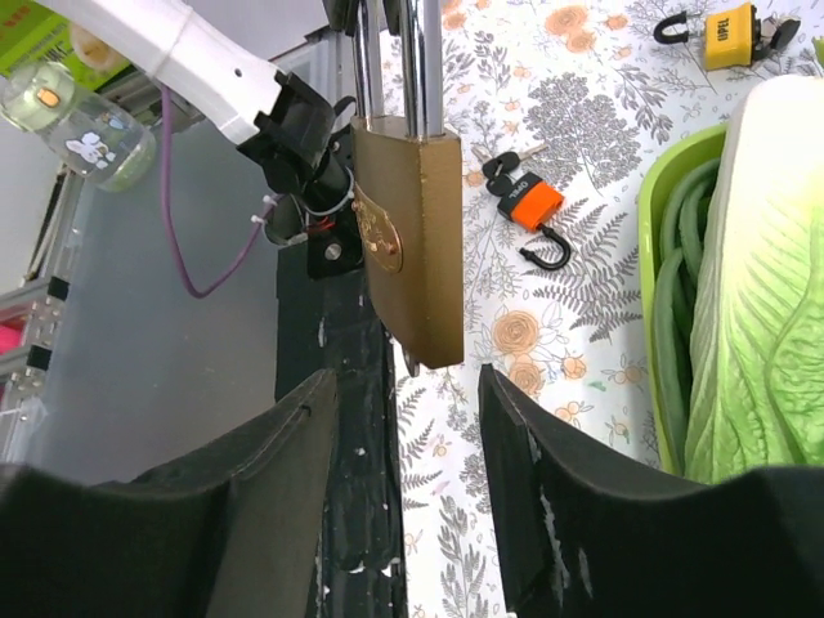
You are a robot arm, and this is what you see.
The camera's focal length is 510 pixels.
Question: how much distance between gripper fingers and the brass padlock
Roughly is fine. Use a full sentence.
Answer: From the fingertips, the distance to the brass padlock comes to 6 centimeters.

